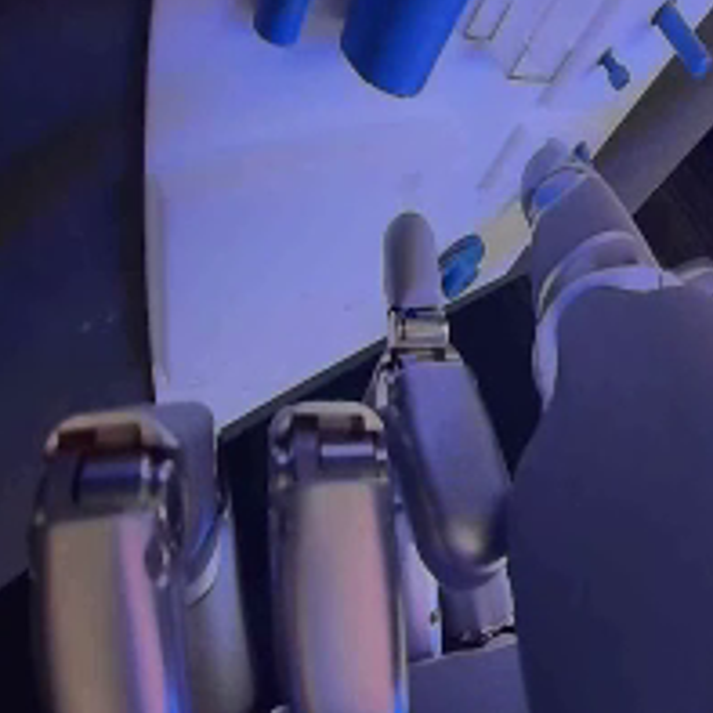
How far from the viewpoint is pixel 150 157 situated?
0.16m

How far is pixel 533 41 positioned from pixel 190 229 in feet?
0.52

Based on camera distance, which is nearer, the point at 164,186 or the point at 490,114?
the point at 164,186

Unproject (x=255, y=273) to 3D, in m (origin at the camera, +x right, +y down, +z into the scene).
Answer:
(-0.051, -0.032, 0.243)

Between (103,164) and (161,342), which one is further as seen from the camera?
(161,342)

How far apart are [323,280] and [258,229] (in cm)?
7.7

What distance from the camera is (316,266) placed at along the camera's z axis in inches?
10.72

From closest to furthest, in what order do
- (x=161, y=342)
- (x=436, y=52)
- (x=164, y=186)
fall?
(x=436, y=52) < (x=164, y=186) < (x=161, y=342)

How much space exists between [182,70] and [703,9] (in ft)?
1.19

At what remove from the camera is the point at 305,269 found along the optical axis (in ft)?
0.89

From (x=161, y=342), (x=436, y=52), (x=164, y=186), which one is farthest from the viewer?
(x=161, y=342)

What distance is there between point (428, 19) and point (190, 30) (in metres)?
0.07

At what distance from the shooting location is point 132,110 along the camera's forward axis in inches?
5.59

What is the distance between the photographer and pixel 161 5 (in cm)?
11.8

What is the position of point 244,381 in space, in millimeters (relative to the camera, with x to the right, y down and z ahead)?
(-77, 13, 335)

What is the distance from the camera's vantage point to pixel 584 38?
22.5cm

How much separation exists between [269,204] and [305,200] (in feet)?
0.07

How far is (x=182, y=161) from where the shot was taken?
16.5 centimetres

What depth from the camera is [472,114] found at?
0.788 ft

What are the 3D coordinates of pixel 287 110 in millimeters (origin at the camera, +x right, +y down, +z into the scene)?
(-28, -71, 175)

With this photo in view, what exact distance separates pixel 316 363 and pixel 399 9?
276mm

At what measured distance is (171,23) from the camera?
4.89 inches
